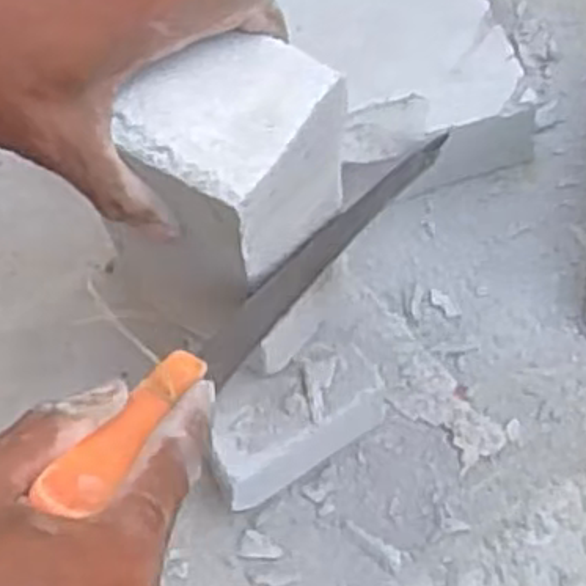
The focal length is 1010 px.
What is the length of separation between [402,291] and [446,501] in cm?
13.9

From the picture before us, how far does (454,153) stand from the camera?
64.2cm

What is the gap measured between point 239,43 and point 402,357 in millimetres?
288

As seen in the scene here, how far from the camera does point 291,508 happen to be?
1.962 feet

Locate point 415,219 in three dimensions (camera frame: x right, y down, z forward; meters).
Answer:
(0.082, -0.049, 0.680)

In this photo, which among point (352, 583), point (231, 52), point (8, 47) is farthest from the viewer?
point (352, 583)

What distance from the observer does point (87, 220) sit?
0.682m

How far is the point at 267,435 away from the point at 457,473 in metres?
0.135

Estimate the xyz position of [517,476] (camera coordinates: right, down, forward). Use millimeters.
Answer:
(135, 111, 610)

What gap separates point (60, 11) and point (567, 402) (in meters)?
0.401

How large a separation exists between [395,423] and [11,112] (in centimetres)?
33.2

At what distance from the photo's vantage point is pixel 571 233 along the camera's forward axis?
2.217ft

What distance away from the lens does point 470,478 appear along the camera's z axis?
609mm

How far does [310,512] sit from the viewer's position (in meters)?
0.597

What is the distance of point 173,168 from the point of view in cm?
38.8

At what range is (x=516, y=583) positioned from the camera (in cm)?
58.5

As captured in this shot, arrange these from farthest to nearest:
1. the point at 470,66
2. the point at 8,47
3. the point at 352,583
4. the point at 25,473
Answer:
the point at 470,66
the point at 352,583
the point at 8,47
the point at 25,473

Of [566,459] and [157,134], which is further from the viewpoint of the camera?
[566,459]

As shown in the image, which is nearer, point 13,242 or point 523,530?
point 523,530

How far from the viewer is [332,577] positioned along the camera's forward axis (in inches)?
23.02

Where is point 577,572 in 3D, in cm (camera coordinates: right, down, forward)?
(16.5, 16.2, 58.6)

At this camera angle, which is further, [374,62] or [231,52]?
[374,62]
